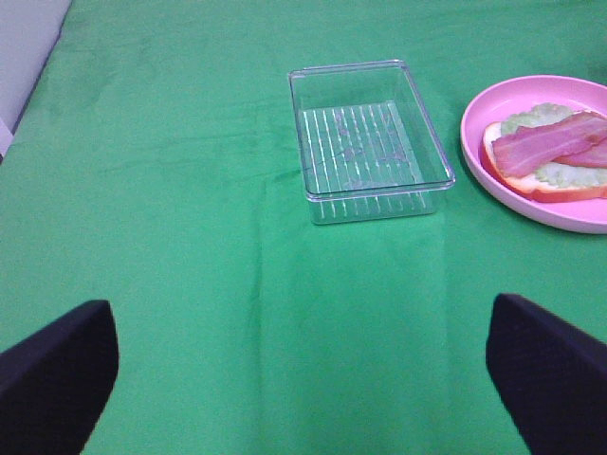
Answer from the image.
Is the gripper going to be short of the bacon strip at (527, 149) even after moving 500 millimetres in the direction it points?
Nope
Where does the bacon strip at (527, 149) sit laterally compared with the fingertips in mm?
Right 225 millimetres
